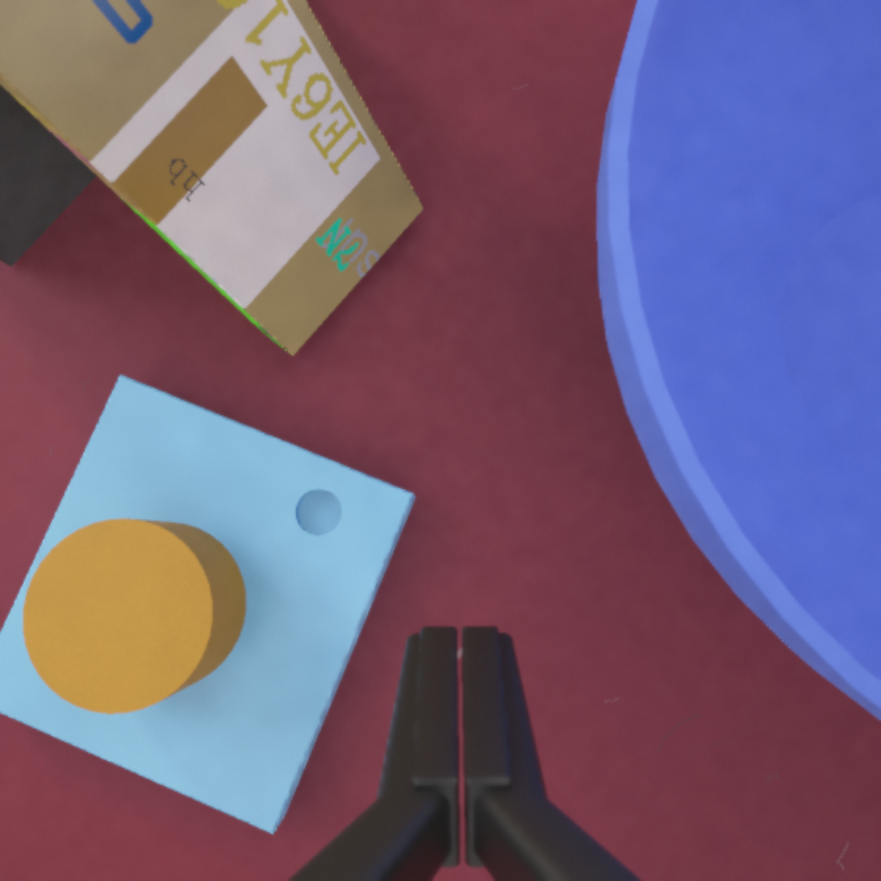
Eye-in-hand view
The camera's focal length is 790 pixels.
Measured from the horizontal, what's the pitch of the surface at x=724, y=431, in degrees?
40
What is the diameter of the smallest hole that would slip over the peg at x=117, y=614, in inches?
1.5
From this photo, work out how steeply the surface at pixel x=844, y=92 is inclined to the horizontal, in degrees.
40
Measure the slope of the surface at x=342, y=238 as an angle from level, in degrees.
64
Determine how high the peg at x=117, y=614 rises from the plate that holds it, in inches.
1.0
